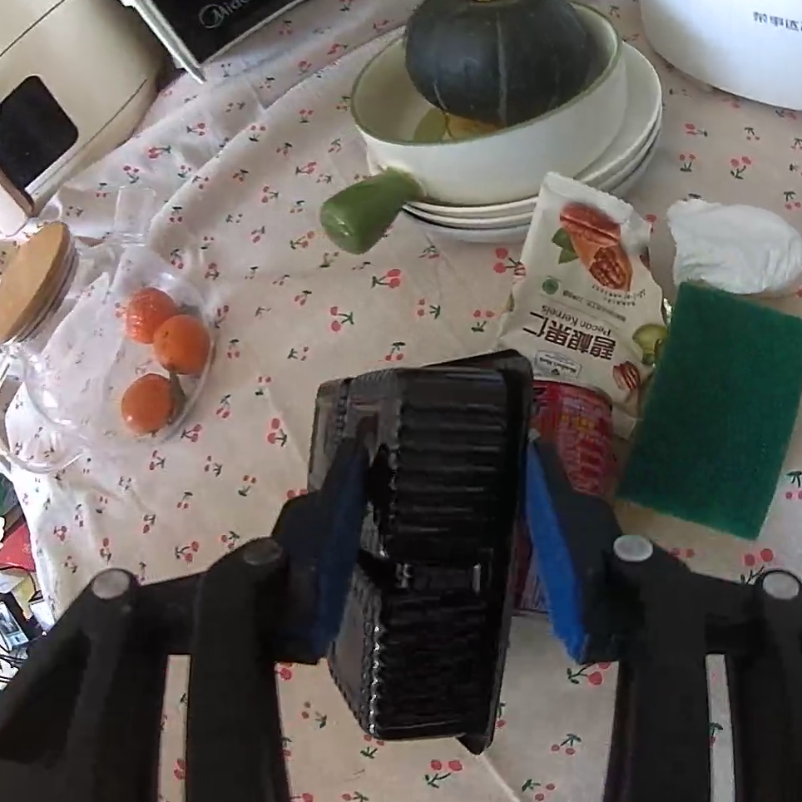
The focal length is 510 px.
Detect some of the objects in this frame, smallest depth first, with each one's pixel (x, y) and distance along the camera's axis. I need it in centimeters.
- red can: [576, 421]; 17.0 cm
- white bowl: [510, 163]; 21.7 cm
- white snack packet: [585, 309]; 22.2 cm
- white plate: [643, 111]; 22.9 cm
- white plate: [513, 234]; 24.2 cm
- orange fruit: [150, 403]; 27.3 cm
- orange fruit: [181, 344]; 29.2 cm
- orange fruit: [149, 308]; 31.4 cm

